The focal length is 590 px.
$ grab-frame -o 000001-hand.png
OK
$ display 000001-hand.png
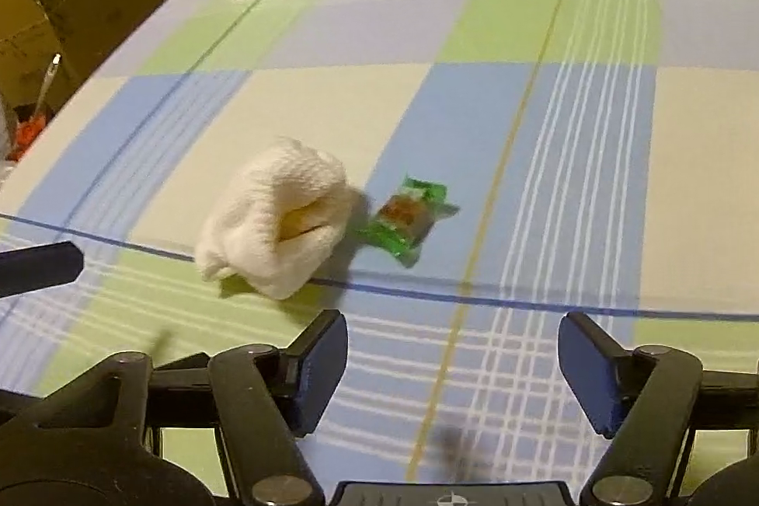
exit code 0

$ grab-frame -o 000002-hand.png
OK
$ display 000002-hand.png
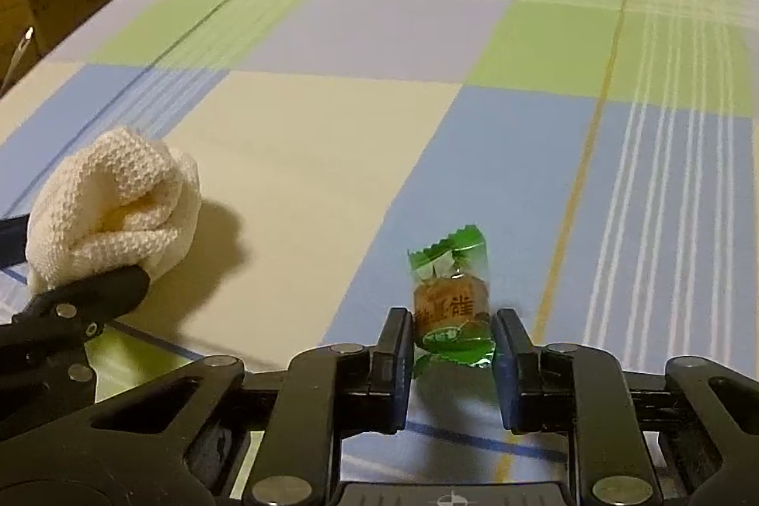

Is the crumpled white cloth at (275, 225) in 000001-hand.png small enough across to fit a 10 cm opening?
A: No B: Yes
B
